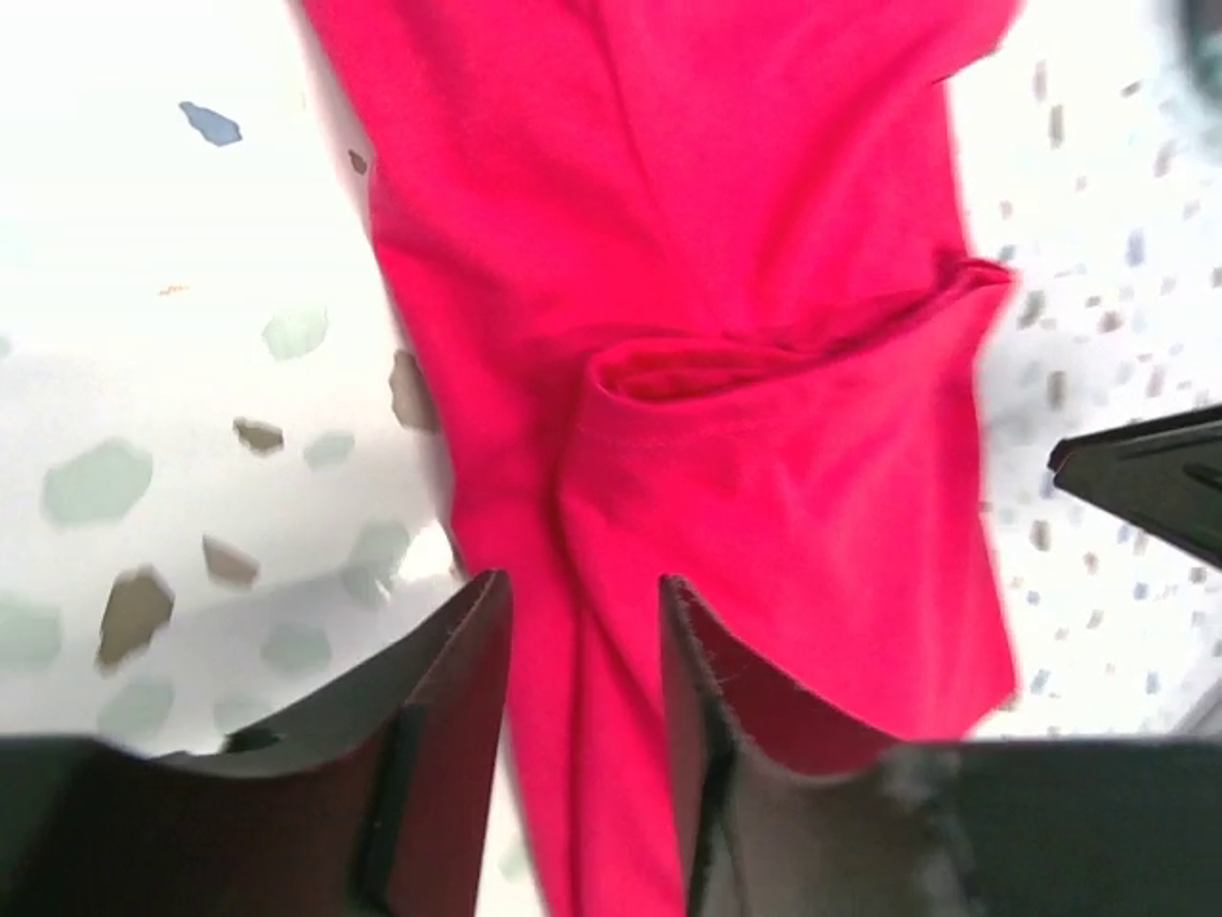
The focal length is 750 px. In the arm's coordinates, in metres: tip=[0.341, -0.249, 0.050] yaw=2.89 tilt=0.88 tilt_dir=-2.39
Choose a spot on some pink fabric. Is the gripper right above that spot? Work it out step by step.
Pink fabric: at (694, 297)
Where the gripper would land: (484, 539)
Gap right in the picture ~ 0.055 m
Gap up in the picture ~ 0.062 m
Picture right, in the arm's axes = (cos(yaw), sin(yaw)) = (cos(2.89), sin(2.89)) = (-0.969, 0.249)
Picture up, in the arm's axes = (-sin(yaw), cos(yaw)) = (-0.249, -0.969)
Move = gap right * picture right + gap up * picture up = 0.055 * (-0.969, 0.249) + 0.062 * (-0.249, -0.969) = (-0.069, -0.046) m
Target = tip + move = (0.341, -0.249) + (-0.069, -0.046) = (0.272, -0.295) m
Length of the move = sqrt((-0.069)**2 + (-0.046)**2) = 0.083 m
Lined up (within 0.02 m)? 0.083 >= 0.02, so no
